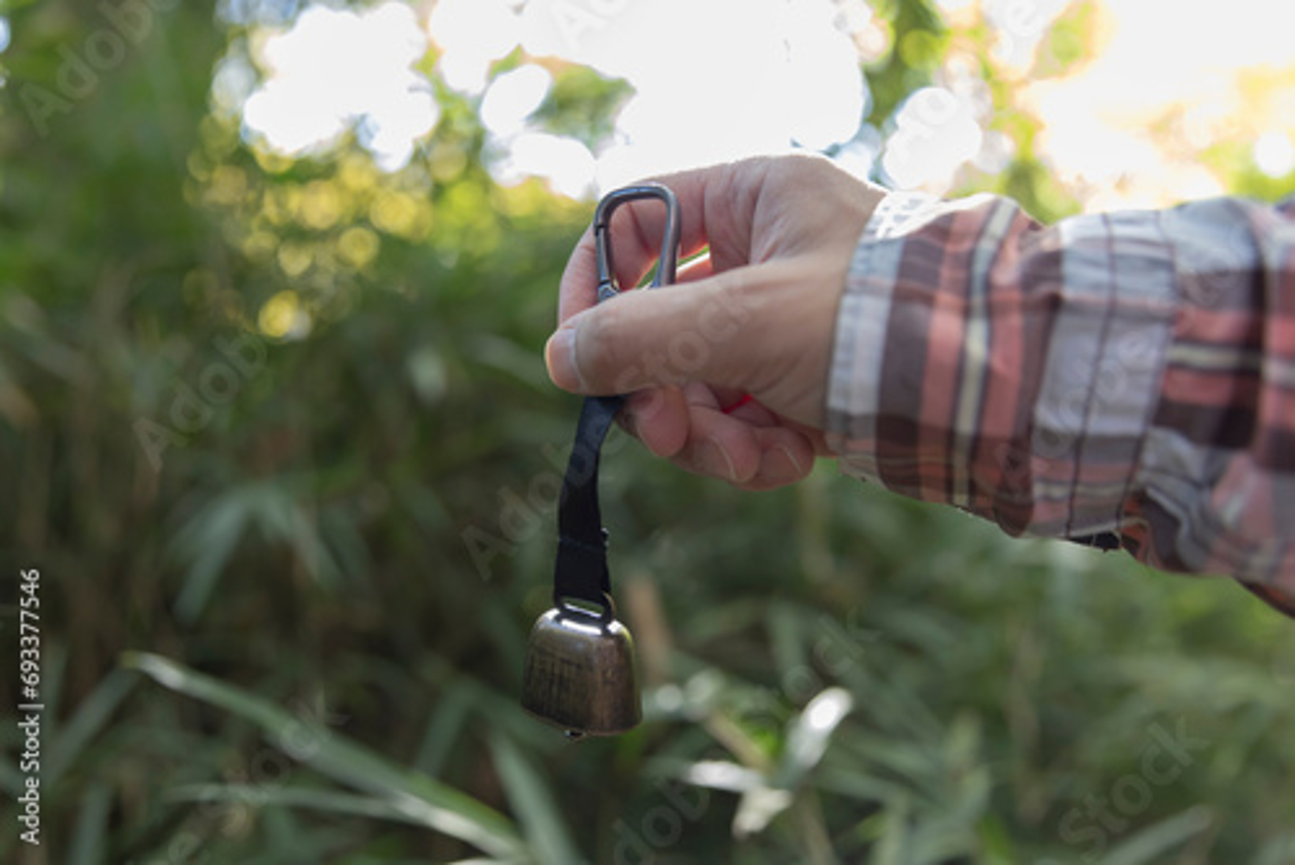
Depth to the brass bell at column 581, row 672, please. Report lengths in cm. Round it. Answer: 45 cm
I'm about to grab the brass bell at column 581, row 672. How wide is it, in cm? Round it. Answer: 3 cm
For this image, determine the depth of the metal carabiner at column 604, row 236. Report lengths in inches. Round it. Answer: 19 in
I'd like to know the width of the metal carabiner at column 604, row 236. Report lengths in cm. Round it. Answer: 3 cm
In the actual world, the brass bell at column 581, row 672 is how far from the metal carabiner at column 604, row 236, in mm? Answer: 132 mm
